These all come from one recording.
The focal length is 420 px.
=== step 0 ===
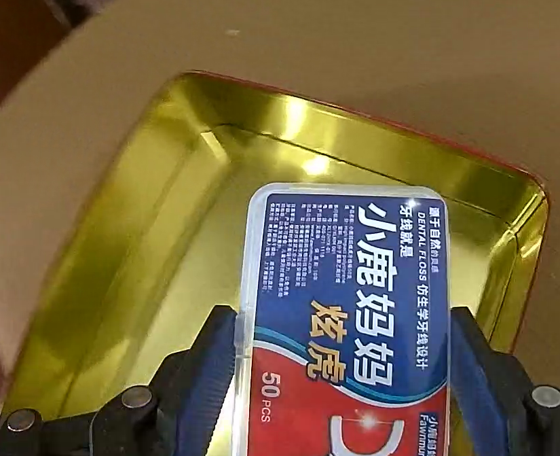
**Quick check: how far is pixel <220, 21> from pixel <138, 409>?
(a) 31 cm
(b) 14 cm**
a

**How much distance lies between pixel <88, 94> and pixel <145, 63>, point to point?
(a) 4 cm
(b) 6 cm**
b

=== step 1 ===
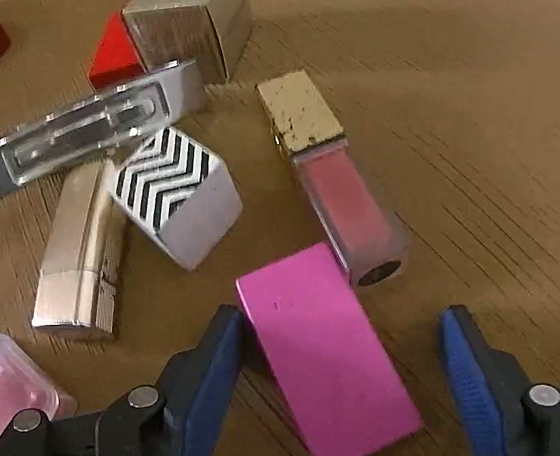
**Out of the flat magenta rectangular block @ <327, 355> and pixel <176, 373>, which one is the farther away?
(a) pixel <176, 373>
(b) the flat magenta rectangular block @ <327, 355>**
b

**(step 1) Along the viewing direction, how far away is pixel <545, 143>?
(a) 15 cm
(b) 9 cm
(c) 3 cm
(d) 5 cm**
a

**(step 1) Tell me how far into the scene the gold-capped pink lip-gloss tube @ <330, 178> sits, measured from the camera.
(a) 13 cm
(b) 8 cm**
a

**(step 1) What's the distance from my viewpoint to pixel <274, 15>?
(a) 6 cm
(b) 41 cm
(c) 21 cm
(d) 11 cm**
c

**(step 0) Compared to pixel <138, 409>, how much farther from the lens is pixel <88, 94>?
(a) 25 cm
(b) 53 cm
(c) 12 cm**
a

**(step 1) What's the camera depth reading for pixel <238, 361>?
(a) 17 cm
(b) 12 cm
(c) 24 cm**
b

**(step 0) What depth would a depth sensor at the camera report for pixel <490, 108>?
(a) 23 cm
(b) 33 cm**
a

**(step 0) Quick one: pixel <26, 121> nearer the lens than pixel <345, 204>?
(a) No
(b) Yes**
a

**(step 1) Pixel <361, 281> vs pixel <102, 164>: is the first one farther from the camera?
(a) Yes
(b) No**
b

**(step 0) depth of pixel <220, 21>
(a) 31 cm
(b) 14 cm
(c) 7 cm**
a

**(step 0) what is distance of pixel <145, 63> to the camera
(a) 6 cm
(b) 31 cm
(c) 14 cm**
b

